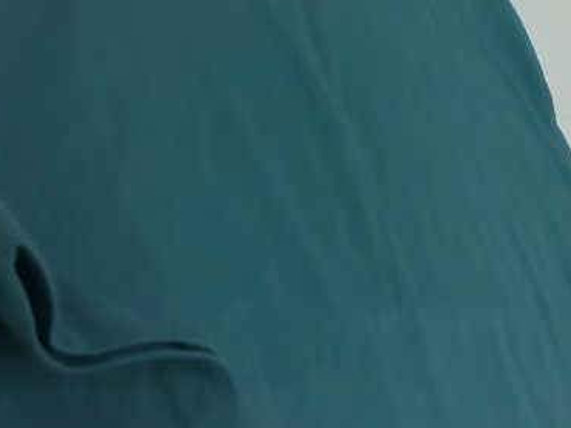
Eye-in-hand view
Distance from camera to point 448,123: does it exceed 200 mm? (yes/no) yes
Using depth, how far is point 345,313 from point 494,140 in mm? Tell me briefly. I'd say 224 mm.
What distance separates point 79,222 from the camera in mm? Tell me briefly. Roughly 294 mm from the viewpoint.
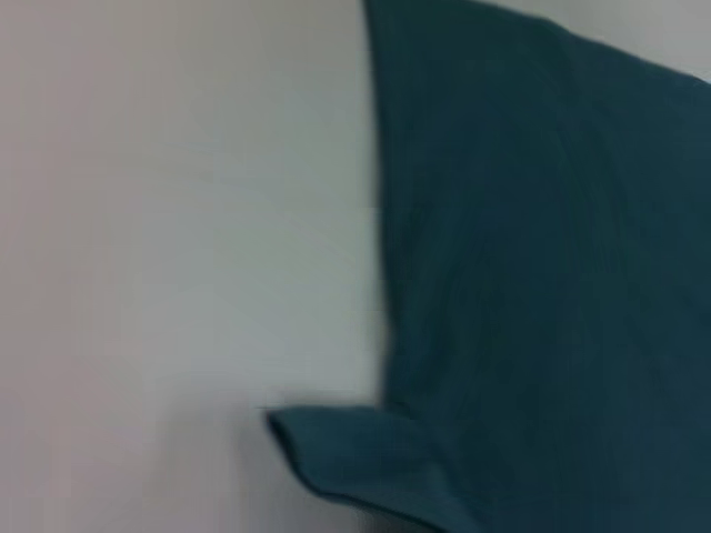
Distance from camera to point 239,413: does it exceed 660 mm? (yes/no) no
Using depth, how far is point 61,83 from point 573,273 in mm? Tell me briefly. I'd say 329 mm.
What distance separates point 298,448 from the camera in mm? Tell me briefly. Roughly 291 mm from the viewpoint.
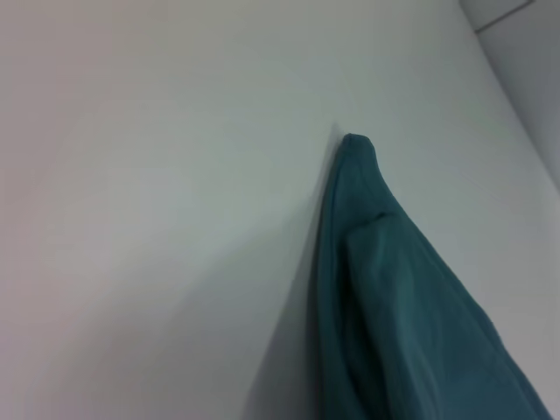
Distance from camera to point 481,93: does it exceed 2000 mm? (yes/no) no
Using depth, how far is point 208,349 from point 80,78 in mm? Tell me briefly. I'd say 99 mm.
What distance separates point 80,78 from the camera in mm? Tell me briefly. Roughly 177 mm from the viewpoint.
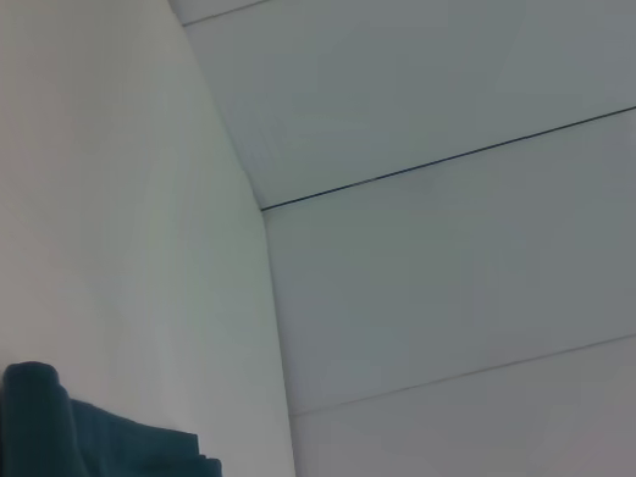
Distance from camera to point 39,378: does it exceed 200 mm? (yes/no) yes
Using depth, how far is point 302,44 from point 421,96 in mm? Tell me briefly. I'd say 215 mm.
What distance separates point 617,469 from the camera in mm? Tell me briefly. Roughly 905 mm from the viewpoint.
